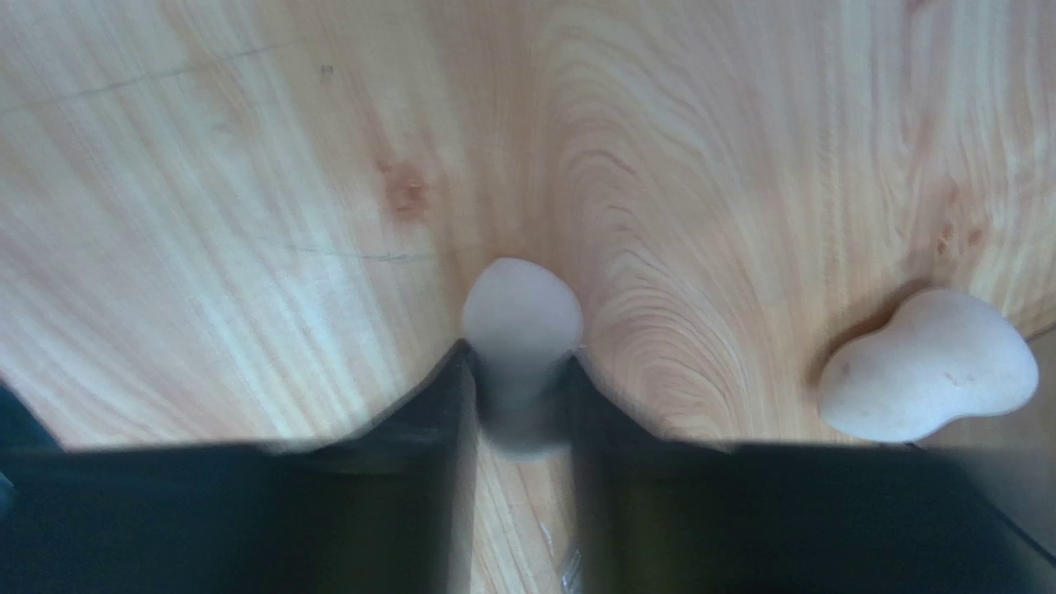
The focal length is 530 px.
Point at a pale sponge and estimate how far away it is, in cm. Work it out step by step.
Position in the image: (944, 365)
Edges: (902, 304), (939, 426)
Apparent span = √((939 - 902)² + (426 - 304)²) = 127 px
Real span ≈ 3.7 cm
Depth = focal length · real span / apparent span = 530 · 3.7 / 127 = 15.4 cm
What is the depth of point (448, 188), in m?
0.137
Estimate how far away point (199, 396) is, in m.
0.149
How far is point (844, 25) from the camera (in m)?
0.136
